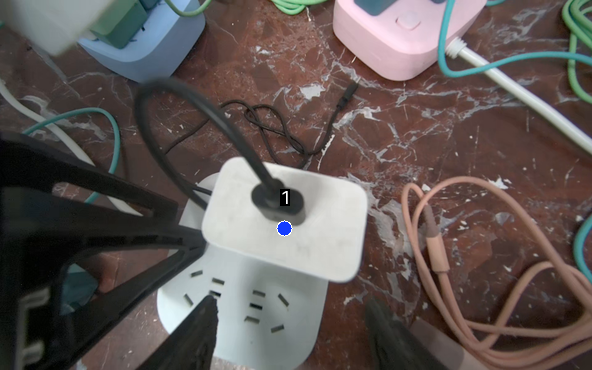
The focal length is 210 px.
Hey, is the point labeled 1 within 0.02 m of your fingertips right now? No.
